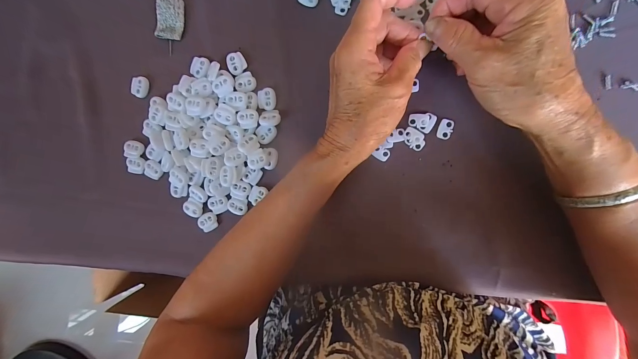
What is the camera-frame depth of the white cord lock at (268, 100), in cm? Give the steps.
Edges: (267, 87), (267, 110)
Real size parallel to the image plane ≈ 2.4 cm
Size in pixels = 110 − 87 = 23 px
Focal length ≈ 270 px
Depth = focal length × real size ÷ size in pixels = 270 × 2.4 ÷ 23 = 28.2 cm
